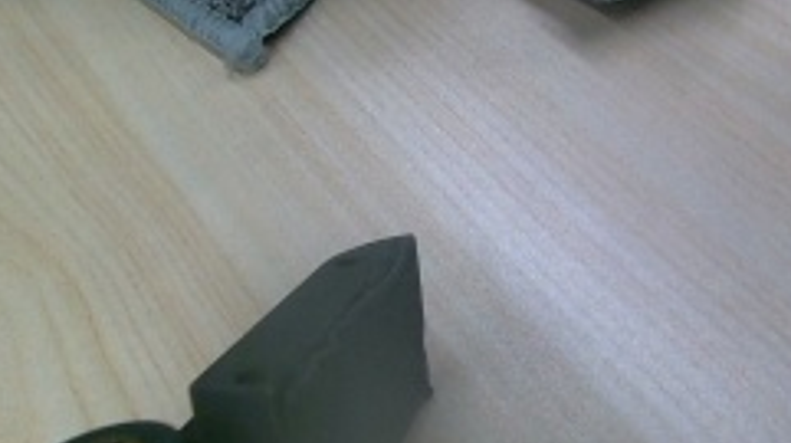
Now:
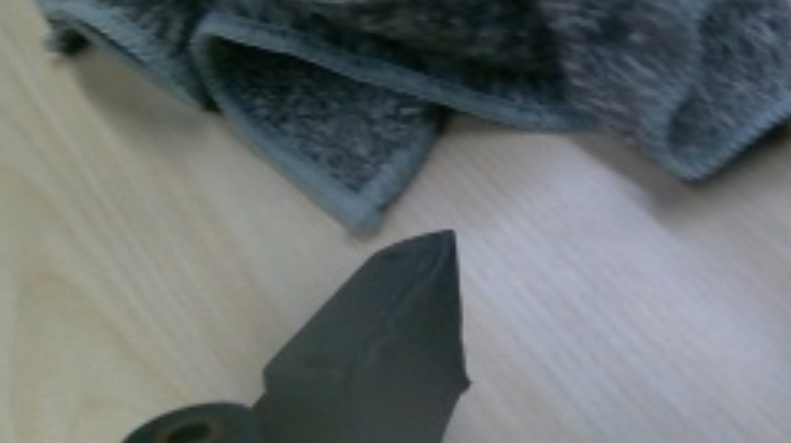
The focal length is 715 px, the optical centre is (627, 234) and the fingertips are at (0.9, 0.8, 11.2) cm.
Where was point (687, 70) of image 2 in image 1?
out of view
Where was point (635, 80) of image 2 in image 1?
out of view
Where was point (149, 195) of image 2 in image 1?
out of view
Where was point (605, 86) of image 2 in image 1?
out of view
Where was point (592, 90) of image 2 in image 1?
out of view
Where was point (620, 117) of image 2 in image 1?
out of view
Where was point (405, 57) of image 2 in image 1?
out of view
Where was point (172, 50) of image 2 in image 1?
out of view
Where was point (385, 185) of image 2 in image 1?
[271, 14]
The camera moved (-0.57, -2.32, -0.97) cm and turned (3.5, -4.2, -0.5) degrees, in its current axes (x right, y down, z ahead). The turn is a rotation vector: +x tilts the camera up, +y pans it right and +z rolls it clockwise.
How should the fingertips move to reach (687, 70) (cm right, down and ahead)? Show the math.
In image 1: out of view, so can't triangulate
Depth ≈ 14.5 cm
Right of the camera = (x - centre x) · depth / focal length = (687 - 627) · 14.5 / 715 = 1.2 cm
Down from the camera = (y - centre y) · depth / focal length = (70 - 234) · 14.5 / 715 = -3.3 cm
Offset = (right, down, depth) - fingertips = (1.2, -3.3, 14.5) - (0.9, 0.8, 11.2) = (0.3, -4.1, 3.3) cm
Between the fingers? no
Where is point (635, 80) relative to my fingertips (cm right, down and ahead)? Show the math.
In image 1: out of view, so can't triangulate
Depth ≈ 14.5 cm
Right of the camera = (x - centre x) · depth / focal length = (635 - 627) · 14.5 / 715 = 0.2 cm
Down from the camera = (y - centre y) · depth / focal length = (80 - 234) · 14.5 / 715 = -3.1 cm
Offset = (right, down, depth) - fingertips = (0.2, -3.1, 14.5) - (0.9, 0.8, 11.2) = (-0.7, -3.9, 3.3) cm
Between the fingers? no
